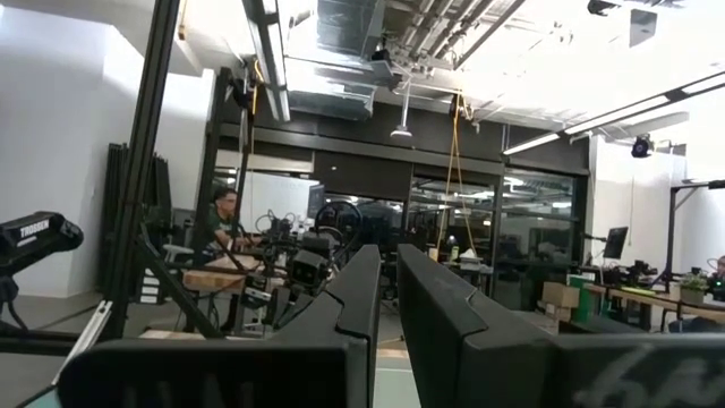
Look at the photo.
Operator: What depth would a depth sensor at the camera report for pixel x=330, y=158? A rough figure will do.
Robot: 5.3 metres.
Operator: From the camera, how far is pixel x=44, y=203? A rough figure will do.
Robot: 3.3 metres.
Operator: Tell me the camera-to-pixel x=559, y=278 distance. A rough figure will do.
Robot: 5.3 metres.
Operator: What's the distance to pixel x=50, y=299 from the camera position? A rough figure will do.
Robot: 3.3 metres.
